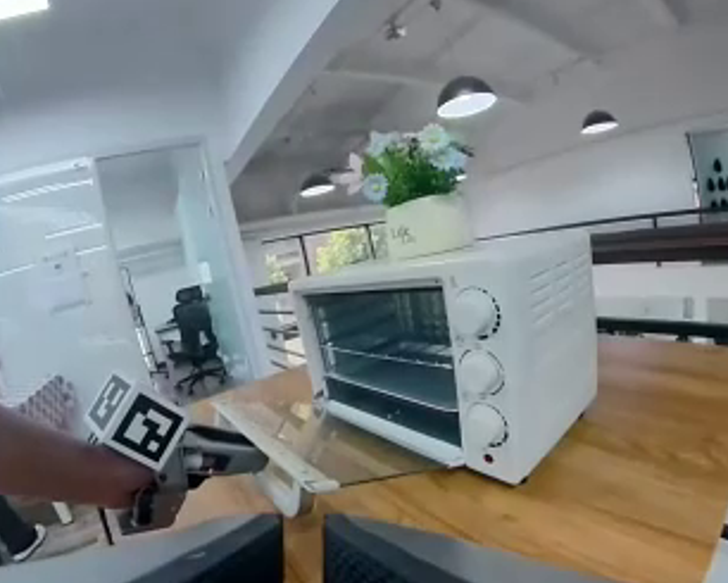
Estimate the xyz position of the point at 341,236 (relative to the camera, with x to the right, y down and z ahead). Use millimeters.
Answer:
(-347, -870, 5656)

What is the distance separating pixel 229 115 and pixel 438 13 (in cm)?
240.6

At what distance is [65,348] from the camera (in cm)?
217.4

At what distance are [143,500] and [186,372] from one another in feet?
14.141

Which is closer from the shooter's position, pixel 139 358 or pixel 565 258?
pixel 565 258

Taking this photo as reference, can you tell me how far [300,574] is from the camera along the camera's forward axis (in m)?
0.309

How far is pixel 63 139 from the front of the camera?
223.2 centimetres

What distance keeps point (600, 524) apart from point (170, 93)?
3.736 meters

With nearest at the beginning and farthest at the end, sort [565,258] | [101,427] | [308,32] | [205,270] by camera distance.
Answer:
[101,427], [565,258], [308,32], [205,270]

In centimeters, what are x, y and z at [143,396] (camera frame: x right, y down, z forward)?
(-20.2, 9.4, 28.1)

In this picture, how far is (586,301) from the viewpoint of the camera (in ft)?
1.558

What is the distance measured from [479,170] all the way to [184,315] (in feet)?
17.076

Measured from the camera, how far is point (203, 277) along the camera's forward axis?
11.717 ft

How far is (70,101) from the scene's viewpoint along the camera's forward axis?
7.371 feet

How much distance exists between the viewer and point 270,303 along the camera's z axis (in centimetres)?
330.9

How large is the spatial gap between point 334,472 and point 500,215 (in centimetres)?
632.2

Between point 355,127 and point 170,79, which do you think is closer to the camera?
point 170,79

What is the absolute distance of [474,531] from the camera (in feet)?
1.098

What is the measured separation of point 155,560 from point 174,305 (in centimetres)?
422.4

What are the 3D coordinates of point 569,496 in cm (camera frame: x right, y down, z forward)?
(24.6, 22.7, 35.2)

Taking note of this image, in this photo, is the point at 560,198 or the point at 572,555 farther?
the point at 560,198

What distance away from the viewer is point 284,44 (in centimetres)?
190.7

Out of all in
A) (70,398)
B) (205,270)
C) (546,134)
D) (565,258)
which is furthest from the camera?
(546,134)
